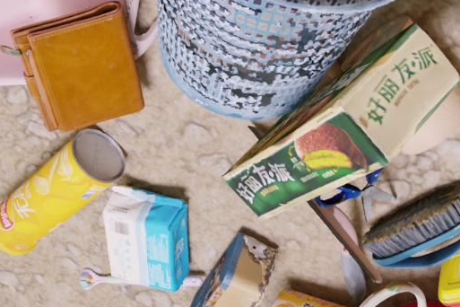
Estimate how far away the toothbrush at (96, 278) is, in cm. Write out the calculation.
Opposite edges: (79, 278), (203, 278)
Actual span parallel to the image plane ≈ 16.5 cm
Span in the image = 203 − 79 = 124 px
Focal length ≈ 820 px
Depth = focal length × actual span / span in the image = 820 × 16.5 / 124 = 109.1 cm
